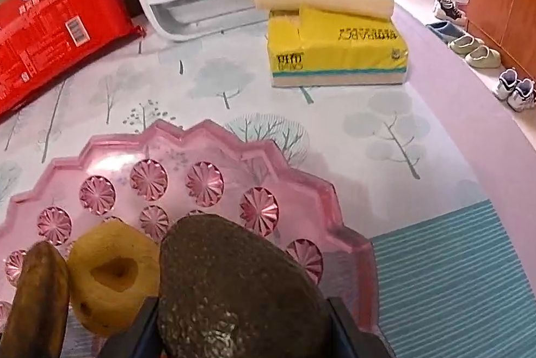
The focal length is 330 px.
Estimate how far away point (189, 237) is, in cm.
11.5
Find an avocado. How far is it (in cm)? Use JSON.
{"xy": [242, 326], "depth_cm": 8.4}
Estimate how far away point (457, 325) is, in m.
0.18
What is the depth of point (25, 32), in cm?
34.1
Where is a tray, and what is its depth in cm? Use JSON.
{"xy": [351, 255], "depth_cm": 14.9}
